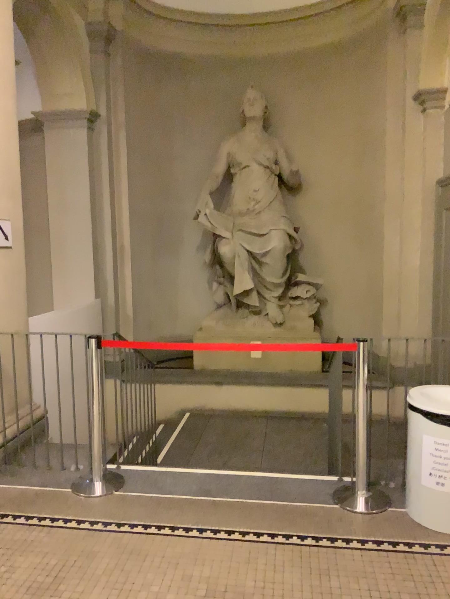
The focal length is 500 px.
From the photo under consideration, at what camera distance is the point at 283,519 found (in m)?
2.88

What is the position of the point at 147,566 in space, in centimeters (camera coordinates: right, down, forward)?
(-38, 137, 249)

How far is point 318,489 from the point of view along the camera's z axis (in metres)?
3.19

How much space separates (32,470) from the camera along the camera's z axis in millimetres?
3479

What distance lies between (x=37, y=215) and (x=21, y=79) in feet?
3.69

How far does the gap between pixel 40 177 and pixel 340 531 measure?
3677 millimetres

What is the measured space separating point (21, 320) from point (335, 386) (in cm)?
254

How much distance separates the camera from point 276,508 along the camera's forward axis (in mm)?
3010

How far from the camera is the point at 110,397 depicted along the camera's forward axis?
3.64 m

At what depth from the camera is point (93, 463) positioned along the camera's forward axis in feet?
11.1

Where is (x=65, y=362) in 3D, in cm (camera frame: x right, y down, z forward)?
(-113, 50, 355)

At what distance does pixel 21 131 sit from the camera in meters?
4.09

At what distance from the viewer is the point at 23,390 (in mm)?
3947

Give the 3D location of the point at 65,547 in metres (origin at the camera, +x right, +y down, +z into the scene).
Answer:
(-0.84, 1.35, 2.64)

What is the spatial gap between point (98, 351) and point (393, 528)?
82.1 inches

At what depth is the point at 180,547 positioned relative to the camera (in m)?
2.61

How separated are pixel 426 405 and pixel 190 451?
278cm
